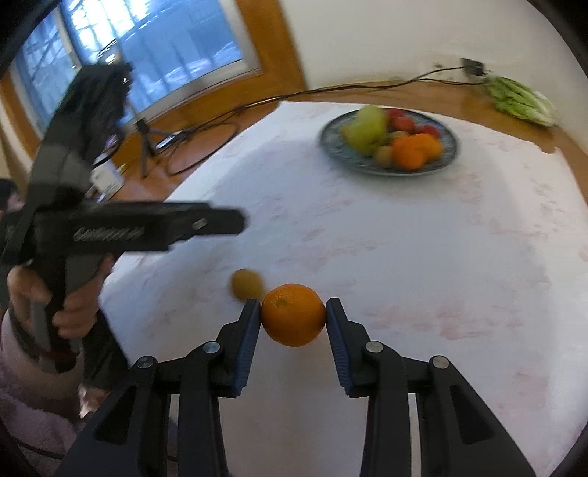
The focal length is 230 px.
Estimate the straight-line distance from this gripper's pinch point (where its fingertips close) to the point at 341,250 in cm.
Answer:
6.9

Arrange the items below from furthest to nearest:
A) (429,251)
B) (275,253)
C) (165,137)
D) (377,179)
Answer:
(165,137) → (377,179) → (275,253) → (429,251)

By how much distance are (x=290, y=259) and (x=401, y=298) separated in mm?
92

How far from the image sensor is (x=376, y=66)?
0.418 meters

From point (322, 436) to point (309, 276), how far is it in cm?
11.7

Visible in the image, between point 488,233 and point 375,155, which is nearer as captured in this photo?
point 488,233

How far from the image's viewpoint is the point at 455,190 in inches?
7.06

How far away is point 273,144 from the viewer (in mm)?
315

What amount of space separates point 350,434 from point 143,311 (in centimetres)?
21.9

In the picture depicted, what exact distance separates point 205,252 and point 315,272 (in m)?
0.116

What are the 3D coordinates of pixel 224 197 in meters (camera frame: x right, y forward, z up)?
(-0.086, 0.264, 0.060)

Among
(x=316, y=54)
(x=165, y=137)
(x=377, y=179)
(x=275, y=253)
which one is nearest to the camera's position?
(x=275, y=253)

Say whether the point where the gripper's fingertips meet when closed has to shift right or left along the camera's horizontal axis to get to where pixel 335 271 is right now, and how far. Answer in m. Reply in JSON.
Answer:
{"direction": "right", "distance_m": 0.029}

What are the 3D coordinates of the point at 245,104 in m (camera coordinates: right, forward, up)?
(-0.132, 0.515, 0.384)

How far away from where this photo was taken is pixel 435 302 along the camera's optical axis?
131 mm

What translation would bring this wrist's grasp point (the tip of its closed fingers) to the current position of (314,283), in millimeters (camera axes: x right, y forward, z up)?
(14, 37, 9)

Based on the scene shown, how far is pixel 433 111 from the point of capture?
0.975ft

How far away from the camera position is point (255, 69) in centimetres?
48.9

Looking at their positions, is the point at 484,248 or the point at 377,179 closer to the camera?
the point at 484,248

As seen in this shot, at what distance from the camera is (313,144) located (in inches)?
11.31

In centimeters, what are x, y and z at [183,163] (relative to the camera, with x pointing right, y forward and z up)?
(-23.0, 40.9, 17.5)

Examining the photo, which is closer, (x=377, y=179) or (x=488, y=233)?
(x=488, y=233)

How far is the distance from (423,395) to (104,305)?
34.1 centimetres

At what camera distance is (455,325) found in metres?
0.116

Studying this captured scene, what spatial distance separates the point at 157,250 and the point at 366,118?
0.763 feet

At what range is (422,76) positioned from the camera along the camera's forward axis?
0.402 m

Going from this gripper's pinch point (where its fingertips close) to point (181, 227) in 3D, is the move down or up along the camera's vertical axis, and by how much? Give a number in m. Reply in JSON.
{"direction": "up", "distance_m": 0.047}
